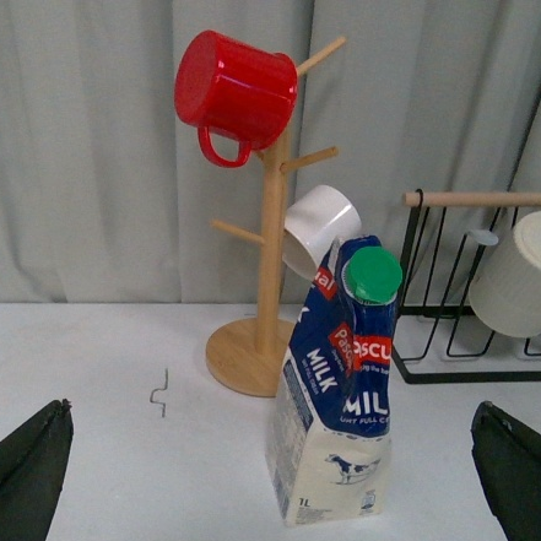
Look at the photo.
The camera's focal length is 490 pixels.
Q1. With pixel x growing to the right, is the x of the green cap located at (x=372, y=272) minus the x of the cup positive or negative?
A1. positive

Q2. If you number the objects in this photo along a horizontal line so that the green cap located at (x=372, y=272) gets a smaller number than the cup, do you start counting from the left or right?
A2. right

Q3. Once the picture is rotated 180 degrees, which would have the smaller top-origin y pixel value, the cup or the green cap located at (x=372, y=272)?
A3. the green cap

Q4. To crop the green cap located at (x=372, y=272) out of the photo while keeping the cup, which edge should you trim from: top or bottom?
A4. bottom

